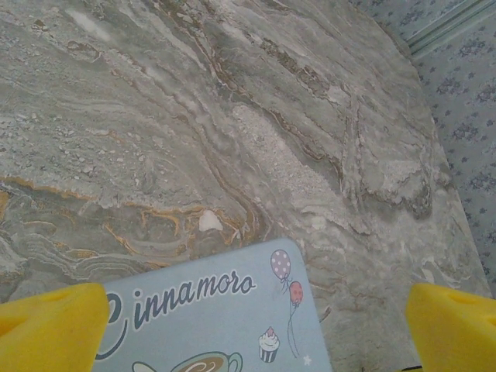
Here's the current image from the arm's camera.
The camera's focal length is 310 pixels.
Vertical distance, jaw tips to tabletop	13.5 cm
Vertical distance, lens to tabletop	21.4 cm
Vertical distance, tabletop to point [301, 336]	7.6 cm
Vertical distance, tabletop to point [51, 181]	0.0 cm
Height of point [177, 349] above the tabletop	7.6 cm
